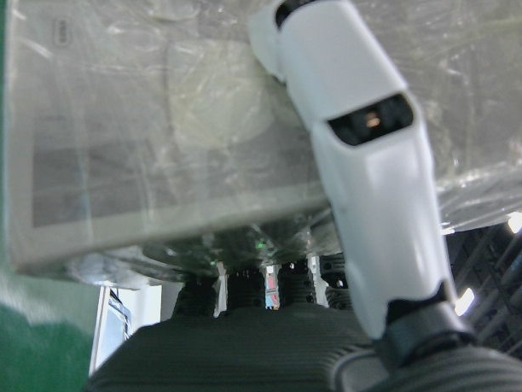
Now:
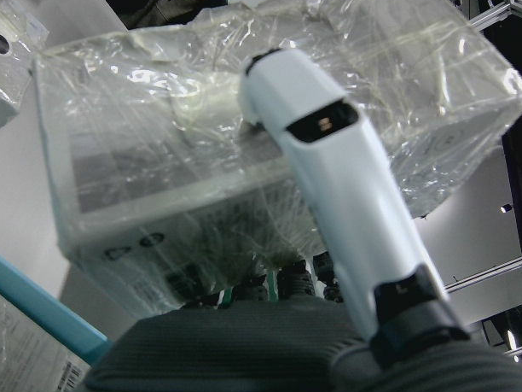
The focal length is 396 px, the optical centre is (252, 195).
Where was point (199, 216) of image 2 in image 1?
moved
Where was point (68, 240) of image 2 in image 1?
moved
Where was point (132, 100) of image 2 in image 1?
moved
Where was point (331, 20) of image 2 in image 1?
out of view
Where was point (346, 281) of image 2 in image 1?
moved
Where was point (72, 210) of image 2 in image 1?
moved
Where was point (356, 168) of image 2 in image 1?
moved
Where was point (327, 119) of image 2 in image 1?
moved
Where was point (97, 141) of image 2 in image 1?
moved
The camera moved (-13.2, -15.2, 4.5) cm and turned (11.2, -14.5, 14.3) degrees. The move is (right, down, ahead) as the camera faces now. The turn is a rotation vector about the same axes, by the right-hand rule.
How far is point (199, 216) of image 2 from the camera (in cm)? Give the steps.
Match in image 1: it moved, so can't triangulate
Estimated depth ≈ 10.1 cm
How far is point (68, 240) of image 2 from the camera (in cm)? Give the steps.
Match in image 1: it moved, so can't triangulate
Estimated depth ≈ 9.2 cm
